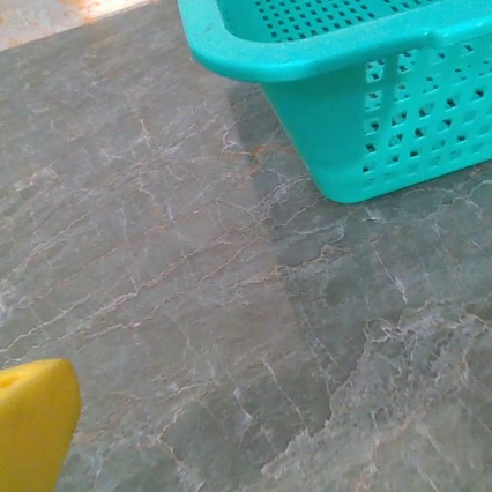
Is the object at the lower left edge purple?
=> No, it's yellow.
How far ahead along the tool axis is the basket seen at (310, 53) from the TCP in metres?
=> ~0.054 metres.
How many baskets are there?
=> Just one
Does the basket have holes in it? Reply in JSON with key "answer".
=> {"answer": "yes"}
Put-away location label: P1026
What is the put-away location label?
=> P1026
